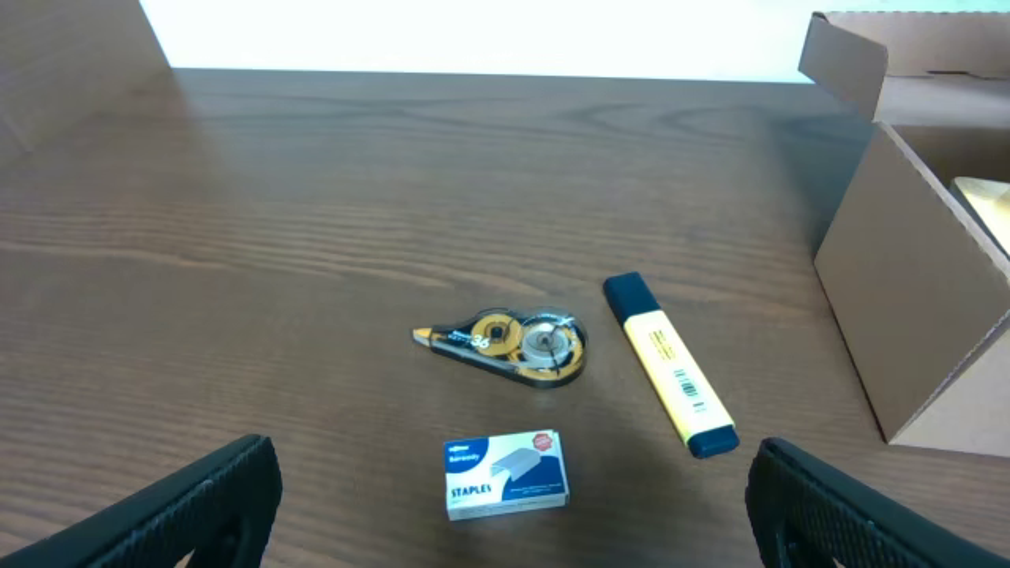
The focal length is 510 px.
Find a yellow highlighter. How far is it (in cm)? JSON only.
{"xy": [703, 423], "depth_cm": 23.9}
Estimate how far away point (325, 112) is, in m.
0.526
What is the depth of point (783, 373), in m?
0.274
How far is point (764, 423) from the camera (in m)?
0.253
